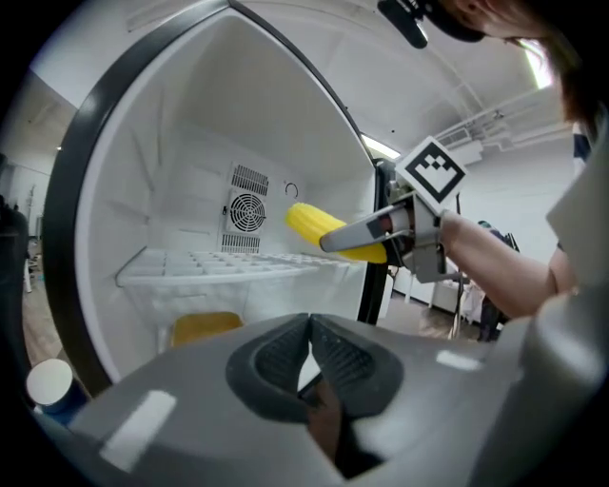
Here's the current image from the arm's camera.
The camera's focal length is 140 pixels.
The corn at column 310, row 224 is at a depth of 0.19 metres.
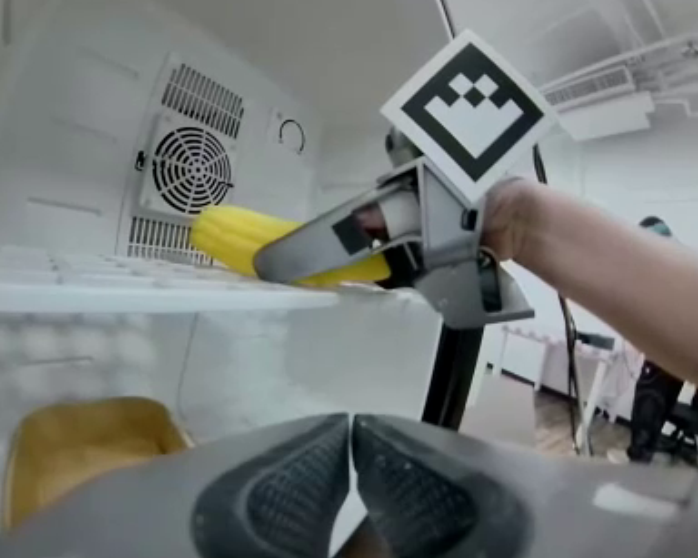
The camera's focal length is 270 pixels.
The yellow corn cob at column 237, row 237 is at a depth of 0.18 metres.
